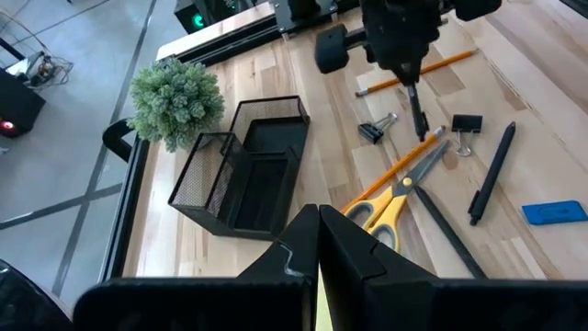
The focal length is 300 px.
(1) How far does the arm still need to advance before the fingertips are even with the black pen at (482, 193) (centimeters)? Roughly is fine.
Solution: 20 cm
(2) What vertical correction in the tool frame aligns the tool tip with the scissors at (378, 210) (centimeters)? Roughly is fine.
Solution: down 11 cm
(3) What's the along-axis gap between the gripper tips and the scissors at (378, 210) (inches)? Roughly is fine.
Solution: 8 in
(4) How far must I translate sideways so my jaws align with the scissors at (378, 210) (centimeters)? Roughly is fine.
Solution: right 9 cm
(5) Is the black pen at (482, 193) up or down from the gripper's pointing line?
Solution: down
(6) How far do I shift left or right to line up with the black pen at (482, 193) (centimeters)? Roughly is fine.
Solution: right 19 cm
